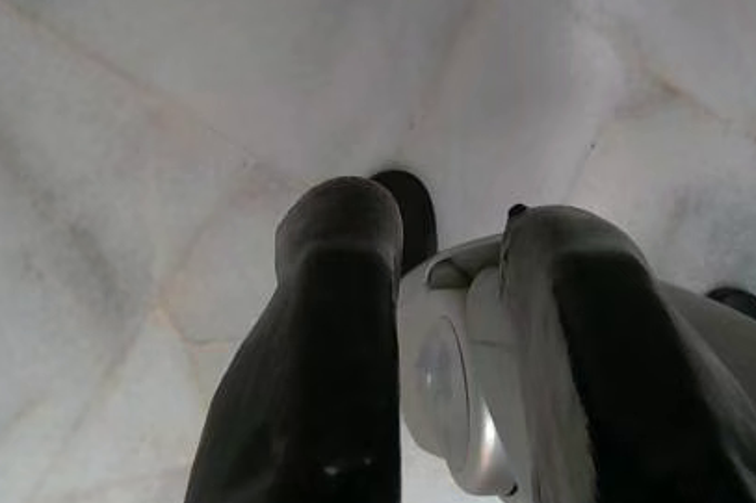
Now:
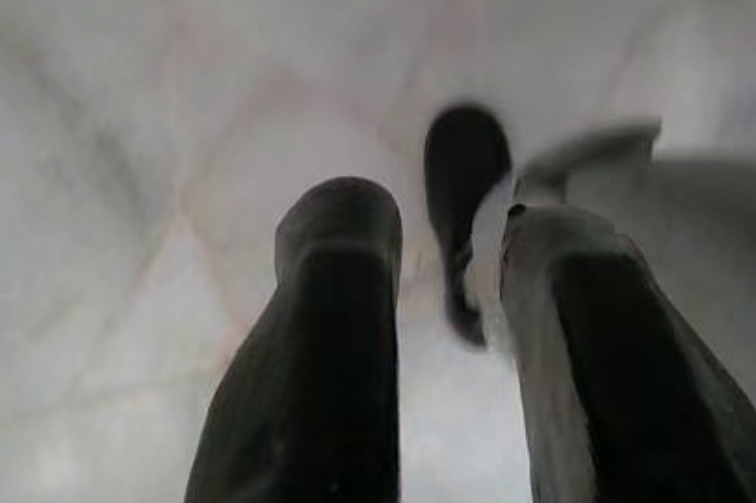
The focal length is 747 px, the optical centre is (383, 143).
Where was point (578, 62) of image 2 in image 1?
[545, 158]
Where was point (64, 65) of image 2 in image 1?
[37, 156]
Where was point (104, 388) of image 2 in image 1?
[69, 491]
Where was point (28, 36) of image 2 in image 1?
[0, 125]
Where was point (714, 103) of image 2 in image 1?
[666, 196]
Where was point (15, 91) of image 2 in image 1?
out of view
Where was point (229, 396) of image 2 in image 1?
on the gripper
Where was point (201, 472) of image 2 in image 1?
on the gripper
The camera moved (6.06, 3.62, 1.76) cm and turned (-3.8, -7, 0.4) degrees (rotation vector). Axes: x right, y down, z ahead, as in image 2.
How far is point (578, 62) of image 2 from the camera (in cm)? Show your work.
Same point in image 1: (545, 158)
Lens distortion: small
Without the rotation = (545, 158) rotated by (3.8, 7, -0.4) degrees = (644, 107)
Disparity in x = 644 − 578 = 66 px
Pixels from centre = 644 − 383 = 261 px
Depth = (focal length × move right − pixels from centre × move ahead) / disparity = (747 × 6.06 − 261 × 1.76) / 66 = (4526.82 − 459.36) / 66 = 4067.46 / 66 = 61.6 cm
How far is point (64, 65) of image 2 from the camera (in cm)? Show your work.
Same point in image 1: (37, 156)
Lens distortion: small
Without the rotation = (37, 156) rotated by (3.8, 7, -0.4) degrees = (142, 109)
Disparity in x = 142 − 64 = 78 px
Pixels from centre = 142 − 383 = -241 px
Depth = (focal length × move right − pixels from centre × move ahead) / disparity = (747 × 6.06 − (-241) × 1.76) / 78 = (4526.82 − (-424.16)) / 78 = 4950.98 / 78 = 63.5 cm
